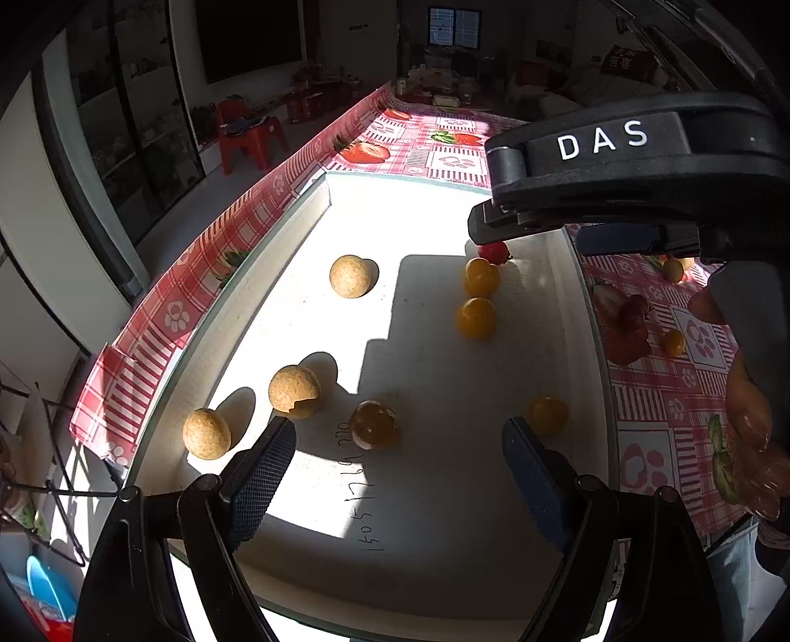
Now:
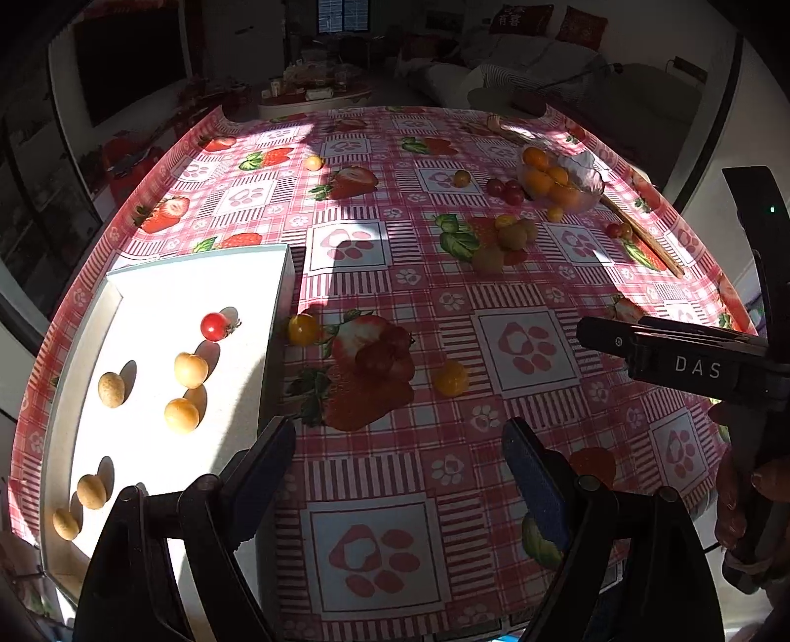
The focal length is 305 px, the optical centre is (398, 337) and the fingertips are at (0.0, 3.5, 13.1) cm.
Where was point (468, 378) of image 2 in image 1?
[682, 345]
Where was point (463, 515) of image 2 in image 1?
[686, 445]
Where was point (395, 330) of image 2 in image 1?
[640, 298]
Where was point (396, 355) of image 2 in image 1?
[643, 316]
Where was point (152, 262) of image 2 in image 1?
[390, 177]
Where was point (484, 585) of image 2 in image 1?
[698, 506]
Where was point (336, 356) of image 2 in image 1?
[598, 308]
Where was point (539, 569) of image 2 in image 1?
[721, 499]
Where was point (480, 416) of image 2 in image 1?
[686, 375]
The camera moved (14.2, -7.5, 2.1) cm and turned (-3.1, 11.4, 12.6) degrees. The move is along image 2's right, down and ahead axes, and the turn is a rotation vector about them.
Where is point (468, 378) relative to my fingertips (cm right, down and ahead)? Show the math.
Match in image 1: (682, 345)
Lens distortion: too large to triangulate
Depth by eye ≈ 18.3 cm
Right of the camera = (x − centre x) × depth / focal length = (468 − 398) × 18.3 / 305 = 4.2 cm
Down from the camera = (y − centre y) × depth / focal length = (378 − 337) × 18.3 / 305 = 2.5 cm
Offset = (right, down, depth) − fingertips = (4.2, 2.5, 18.3) − (0.0, 3.5, 13.1) = (4.2, -1.0, 5.2) cm
Between the fingers? no
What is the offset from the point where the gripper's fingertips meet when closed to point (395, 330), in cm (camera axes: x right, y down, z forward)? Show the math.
Match in image 1: (640, 298)
Lens distortion: too large to triangulate
Depth by eye ≈ 19.4 cm
Right of the camera = (x − centre x) × depth / focal length = (395 − 398) × 19.4 / 305 = -0.2 cm
Down from the camera = (y − centre y) × depth / focal length = (330 − 337) × 19.4 / 305 = -0.4 cm
Offset = (right, down, depth) − fingertips = (-0.2, -0.4, 19.4) − (0.0, 3.5, 13.1) = (-0.2, -3.9, 6.3) cm
Between the fingers? no
